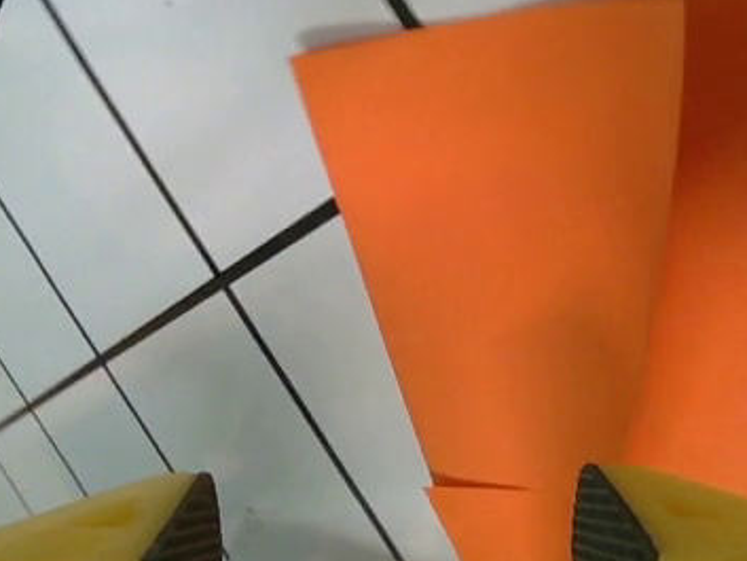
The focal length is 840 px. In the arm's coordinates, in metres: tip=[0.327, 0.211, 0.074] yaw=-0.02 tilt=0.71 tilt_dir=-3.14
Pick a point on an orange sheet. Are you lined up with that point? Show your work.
Orange sheet: at (602, 195)
Spot straight below the gripper: (641, 282)
Offset right in the picture ≈ -0.007 m
Offset up in the picture ≈ 0.014 m
Picture right, in the arm's axes = (cos(yaw), sin(yaw)) = (cos(-0.02), sin(-0.02)) = (1.000, -0.020)
Picture up, in the arm's axes = (-sin(yaw), cos(yaw)) = (0.020, 1.000)
Move = offset right × picture right + offset up × picture up = -0.007 × (1.000, -0.020) + 0.014 × (0.020, 1.000) = (-0.007, 0.014) m
Goal = tip + move = (0.327, 0.211) + (-0.007, 0.014) = (0.320, 0.225) m
Length of the move = √((-0.007)² + 0.014²) = 0.016 m
Lined up (within 0.02 m)? 0.016 < 0.02, so yes
